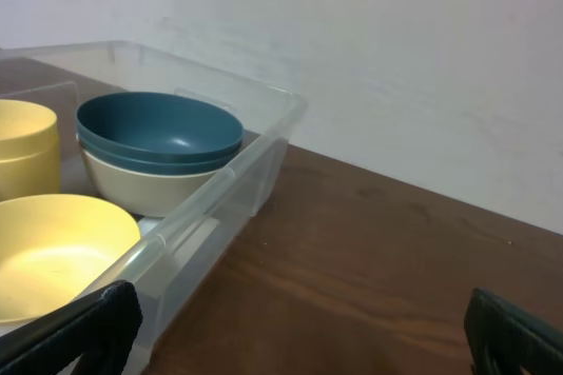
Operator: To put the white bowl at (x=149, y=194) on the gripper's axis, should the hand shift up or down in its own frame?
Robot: down
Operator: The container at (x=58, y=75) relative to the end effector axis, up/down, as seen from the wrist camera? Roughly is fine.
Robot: up 31 millimeters
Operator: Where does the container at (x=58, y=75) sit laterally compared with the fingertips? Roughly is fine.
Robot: left 258 millimeters
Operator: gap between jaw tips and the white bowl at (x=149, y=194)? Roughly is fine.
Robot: 267 millimeters
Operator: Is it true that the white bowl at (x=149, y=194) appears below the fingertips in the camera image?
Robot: no
